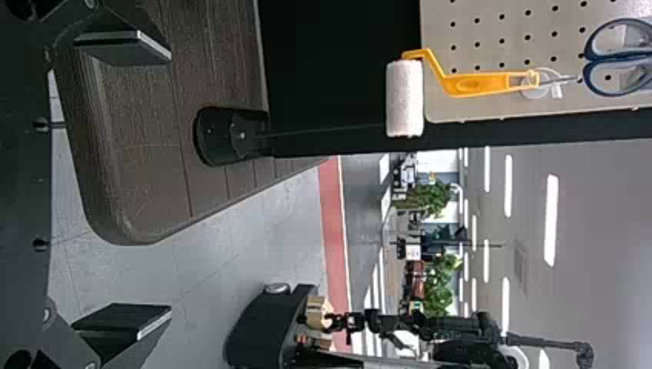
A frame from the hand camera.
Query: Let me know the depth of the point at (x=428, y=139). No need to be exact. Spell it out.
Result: Forty-two centimetres.
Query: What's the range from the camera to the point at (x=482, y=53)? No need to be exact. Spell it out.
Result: Thirty-seven centimetres.
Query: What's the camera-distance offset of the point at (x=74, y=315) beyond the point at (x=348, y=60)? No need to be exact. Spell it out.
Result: Fifty-one centimetres.
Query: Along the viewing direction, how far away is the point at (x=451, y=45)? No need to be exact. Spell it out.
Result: Thirty-eight centimetres.
